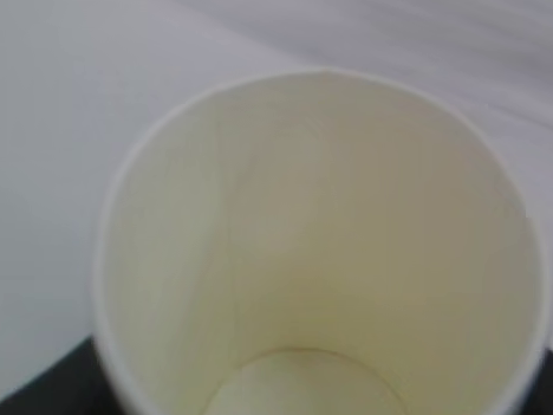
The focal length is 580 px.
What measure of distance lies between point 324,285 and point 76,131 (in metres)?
0.171

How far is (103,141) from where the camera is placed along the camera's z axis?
264 millimetres

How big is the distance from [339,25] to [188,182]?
318 millimetres

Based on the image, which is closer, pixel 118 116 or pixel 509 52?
pixel 118 116

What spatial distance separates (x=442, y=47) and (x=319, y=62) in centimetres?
9.6

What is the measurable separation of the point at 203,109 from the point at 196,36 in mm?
272

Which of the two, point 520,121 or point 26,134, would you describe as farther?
point 520,121

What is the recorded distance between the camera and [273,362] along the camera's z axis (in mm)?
158

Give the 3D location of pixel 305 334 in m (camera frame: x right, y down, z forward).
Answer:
(0.008, 0.033, 0.155)

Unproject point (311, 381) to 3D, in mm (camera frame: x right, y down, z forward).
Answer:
(9, 46, 156)

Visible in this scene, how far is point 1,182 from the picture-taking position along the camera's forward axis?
9.30 inches

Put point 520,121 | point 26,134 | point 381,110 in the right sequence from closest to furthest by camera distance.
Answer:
point 381,110
point 26,134
point 520,121

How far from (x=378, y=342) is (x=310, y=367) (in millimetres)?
23

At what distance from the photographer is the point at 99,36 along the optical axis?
13.23 inches

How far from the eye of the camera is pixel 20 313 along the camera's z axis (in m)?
0.193

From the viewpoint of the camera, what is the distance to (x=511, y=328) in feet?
0.287

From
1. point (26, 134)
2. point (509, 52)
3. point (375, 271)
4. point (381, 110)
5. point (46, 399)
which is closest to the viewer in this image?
point (46, 399)

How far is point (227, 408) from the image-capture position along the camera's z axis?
150 mm

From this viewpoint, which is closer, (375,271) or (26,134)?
(375,271)

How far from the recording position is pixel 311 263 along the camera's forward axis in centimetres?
13.5

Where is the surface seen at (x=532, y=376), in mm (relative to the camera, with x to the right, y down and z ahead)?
(36, 24, 82)

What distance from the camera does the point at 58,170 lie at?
0.805 feet

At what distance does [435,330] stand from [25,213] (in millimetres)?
167
